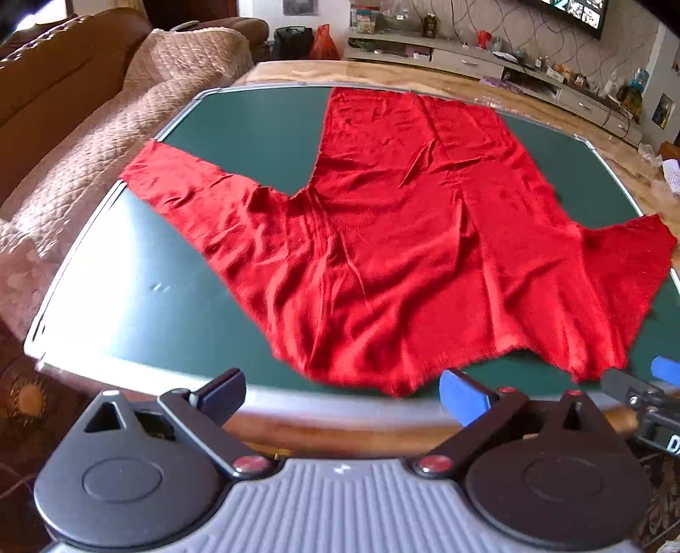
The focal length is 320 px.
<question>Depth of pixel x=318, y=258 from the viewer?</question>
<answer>about 276 mm</answer>
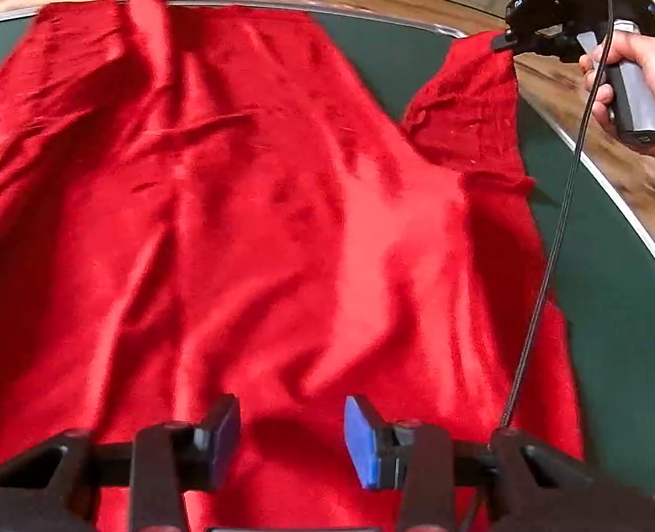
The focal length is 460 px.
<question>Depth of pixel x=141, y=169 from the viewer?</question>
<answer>about 242 mm</answer>
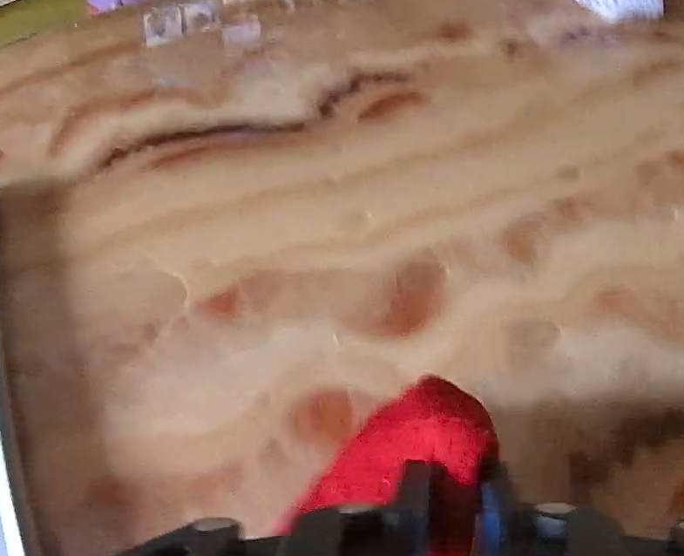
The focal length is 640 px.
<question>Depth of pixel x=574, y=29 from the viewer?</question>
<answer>about 455 mm</answer>
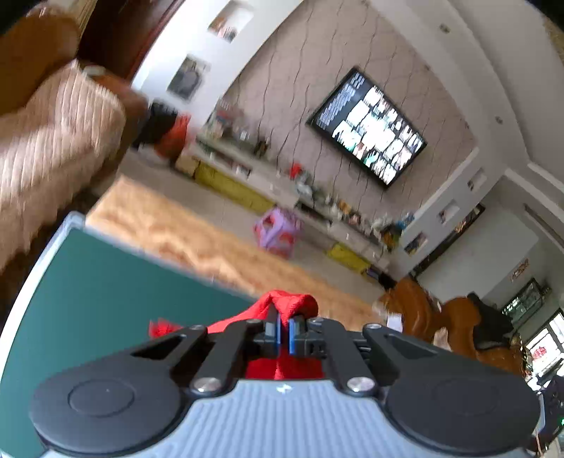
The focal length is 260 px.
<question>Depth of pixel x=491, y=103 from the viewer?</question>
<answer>about 1907 mm</answer>
